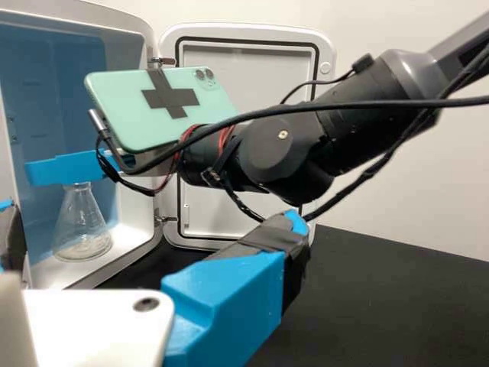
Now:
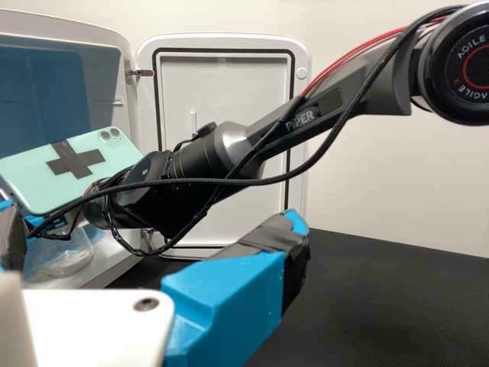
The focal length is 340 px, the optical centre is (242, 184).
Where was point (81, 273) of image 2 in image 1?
[97, 257]
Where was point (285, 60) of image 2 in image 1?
[309, 53]
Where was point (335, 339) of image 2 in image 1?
[346, 338]
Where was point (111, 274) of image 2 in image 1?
[123, 262]
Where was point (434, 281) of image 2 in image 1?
[449, 286]
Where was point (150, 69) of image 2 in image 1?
[173, 57]
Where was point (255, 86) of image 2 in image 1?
[277, 78]
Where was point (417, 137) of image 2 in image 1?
[440, 138]
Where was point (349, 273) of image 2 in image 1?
[362, 273]
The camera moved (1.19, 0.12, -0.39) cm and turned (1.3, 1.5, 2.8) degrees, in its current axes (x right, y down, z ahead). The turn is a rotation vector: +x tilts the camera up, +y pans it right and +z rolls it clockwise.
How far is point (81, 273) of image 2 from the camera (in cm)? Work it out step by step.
Same point in image 1: (97, 257)
Lens distortion: small
Without the rotation = (97, 257) rotated by (-1.3, -1.5, -2.8) degrees = (90, 273)
Disparity in x = 90 - 81 = 9 px, too small to triangulate
Depth ≈ 51.6 cm
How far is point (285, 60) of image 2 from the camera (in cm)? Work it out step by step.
Same point in image 1: (309, 53)
Lens distortion: small
Without the rotation = (309, 53) rotated by (-1.3, -1.5, -2.8) degrees = (293, 60)
Disparity in x = 293 - 285 = 8 px, too small to triangulate
Depth ≈ 50.5 cm
